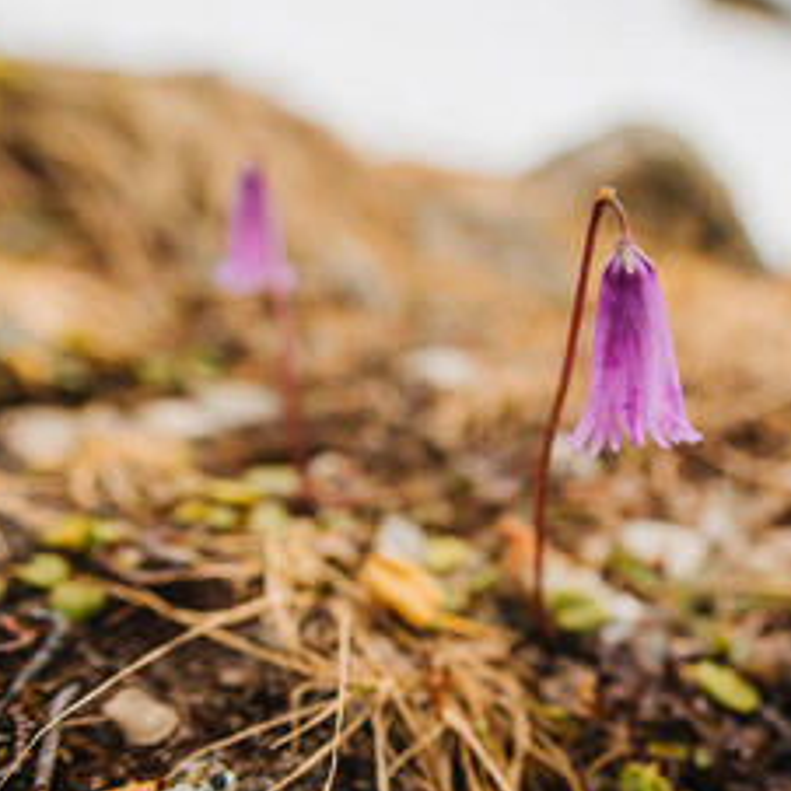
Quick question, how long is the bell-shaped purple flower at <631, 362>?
approx. 16 mm

